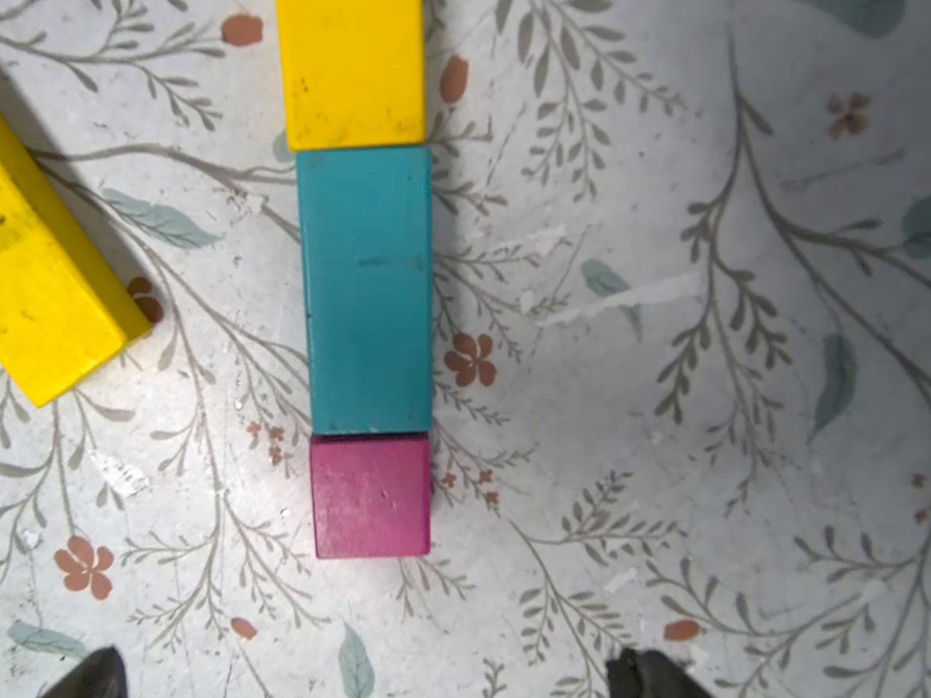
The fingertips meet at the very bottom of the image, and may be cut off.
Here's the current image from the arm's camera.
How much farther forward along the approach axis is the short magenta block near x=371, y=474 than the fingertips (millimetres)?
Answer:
44
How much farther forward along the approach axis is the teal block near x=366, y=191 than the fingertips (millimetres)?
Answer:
57
